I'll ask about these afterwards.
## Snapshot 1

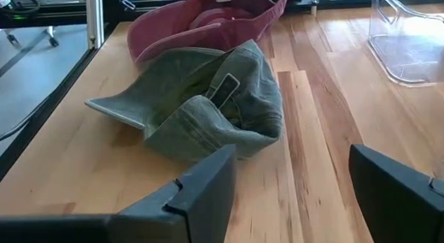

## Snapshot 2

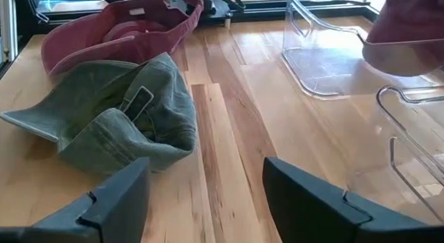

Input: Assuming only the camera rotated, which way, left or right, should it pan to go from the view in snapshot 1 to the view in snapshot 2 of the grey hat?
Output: Right.
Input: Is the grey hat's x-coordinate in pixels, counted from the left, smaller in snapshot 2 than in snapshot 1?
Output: Yes.
